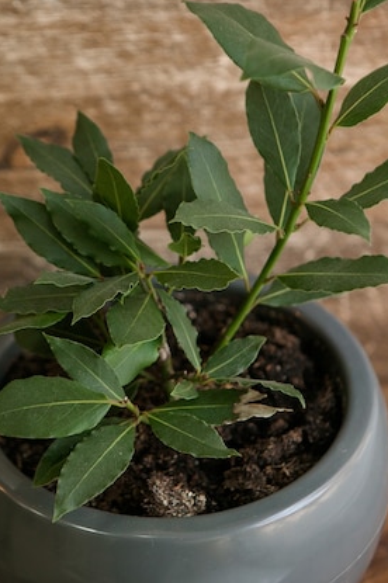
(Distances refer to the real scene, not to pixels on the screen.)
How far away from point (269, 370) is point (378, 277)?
154mm

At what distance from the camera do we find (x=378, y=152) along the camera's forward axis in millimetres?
1057

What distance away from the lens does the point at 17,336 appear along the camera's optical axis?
783mm

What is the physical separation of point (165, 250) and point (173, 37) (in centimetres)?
23

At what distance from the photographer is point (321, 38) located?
98 cm

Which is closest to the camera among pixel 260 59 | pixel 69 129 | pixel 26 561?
pixel 260 59

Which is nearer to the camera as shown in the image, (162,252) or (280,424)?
(280,424)

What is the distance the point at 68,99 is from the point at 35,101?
0.03 metres

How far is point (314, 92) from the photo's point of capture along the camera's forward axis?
0.68m

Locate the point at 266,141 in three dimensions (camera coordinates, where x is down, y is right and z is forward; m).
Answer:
(-0.11, 0.05, 0.76)

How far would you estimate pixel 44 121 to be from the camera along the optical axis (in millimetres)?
1023

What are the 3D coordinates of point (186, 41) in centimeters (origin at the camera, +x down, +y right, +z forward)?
(-23, -1, 99)

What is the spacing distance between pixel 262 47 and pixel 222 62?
41 centimetres

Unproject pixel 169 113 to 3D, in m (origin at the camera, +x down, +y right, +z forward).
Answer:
(-0.17, -0.02, 1.03)

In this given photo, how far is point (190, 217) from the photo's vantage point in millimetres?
688

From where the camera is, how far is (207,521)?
0.71 metres

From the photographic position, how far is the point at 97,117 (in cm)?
102

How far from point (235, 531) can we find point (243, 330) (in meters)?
0.22

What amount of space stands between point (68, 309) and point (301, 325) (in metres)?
0.23

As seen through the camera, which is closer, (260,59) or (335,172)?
(260,59)

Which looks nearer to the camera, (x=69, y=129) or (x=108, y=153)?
(x=108, y=153)

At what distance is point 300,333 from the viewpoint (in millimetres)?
889

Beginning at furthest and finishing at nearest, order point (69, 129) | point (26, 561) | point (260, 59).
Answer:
point (69, 129)
point (26, 561)
point (260, 59)
